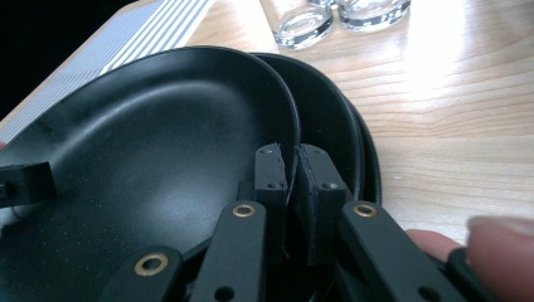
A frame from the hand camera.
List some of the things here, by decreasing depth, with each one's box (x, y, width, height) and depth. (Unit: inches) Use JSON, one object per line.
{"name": "striped placemat", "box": [0, 0, 214, 142], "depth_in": 17.3}
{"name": "clear drinking glass", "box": [261, 0, 73, 49], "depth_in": 9.0}

